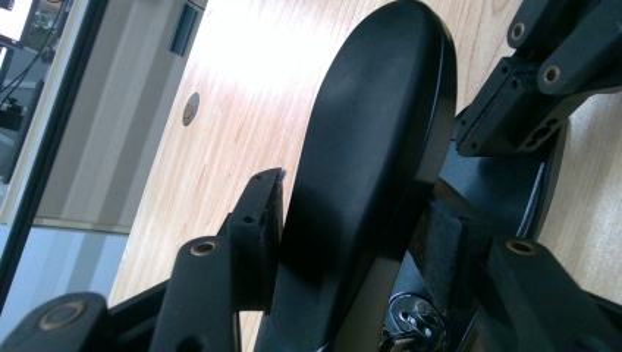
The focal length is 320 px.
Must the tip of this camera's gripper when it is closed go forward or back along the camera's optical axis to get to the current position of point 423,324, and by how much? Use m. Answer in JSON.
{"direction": "forward", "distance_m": 0.020}

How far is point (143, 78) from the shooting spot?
1356 mm

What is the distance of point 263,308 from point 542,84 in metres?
0.09

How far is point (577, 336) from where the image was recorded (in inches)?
1.76

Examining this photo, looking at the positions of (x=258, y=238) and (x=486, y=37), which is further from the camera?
(x=486, y=37)

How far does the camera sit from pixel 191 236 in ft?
1.15

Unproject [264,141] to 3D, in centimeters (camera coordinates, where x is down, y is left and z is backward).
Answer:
(-3.1, 4.3, -29.1)

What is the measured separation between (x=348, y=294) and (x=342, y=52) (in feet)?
0.18

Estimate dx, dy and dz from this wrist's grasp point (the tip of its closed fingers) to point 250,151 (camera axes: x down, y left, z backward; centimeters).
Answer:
(-3.0, 6.9, -19.3)

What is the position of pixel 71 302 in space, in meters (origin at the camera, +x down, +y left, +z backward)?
(0.022, 0.041, -0.054)

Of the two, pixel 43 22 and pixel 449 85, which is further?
pixel 43 22

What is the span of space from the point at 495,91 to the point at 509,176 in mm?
40

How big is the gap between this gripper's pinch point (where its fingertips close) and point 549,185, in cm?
8.4

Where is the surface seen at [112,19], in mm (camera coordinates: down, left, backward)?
(-615, 786, -1244)

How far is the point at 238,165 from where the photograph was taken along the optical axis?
12.41 inches

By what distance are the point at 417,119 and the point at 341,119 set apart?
1.7cm

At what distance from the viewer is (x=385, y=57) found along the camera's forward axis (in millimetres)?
66

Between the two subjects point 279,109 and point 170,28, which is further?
point 170,28

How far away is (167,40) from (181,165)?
1.22 metres

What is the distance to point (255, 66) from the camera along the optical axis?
33.5 centimetres

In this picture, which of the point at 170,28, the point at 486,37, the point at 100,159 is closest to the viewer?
the point at 486,37

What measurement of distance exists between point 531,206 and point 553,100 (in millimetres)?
52

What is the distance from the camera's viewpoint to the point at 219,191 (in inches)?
13.02

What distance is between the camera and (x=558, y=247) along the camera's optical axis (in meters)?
0.13

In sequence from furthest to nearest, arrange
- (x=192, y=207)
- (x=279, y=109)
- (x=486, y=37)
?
(x=192, y=207), (x=279, y=109), (x=486, y=37)

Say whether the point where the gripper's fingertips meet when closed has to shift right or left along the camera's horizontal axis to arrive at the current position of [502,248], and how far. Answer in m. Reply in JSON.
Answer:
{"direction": "right", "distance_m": 0.029}

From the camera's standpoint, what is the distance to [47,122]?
91.1cm
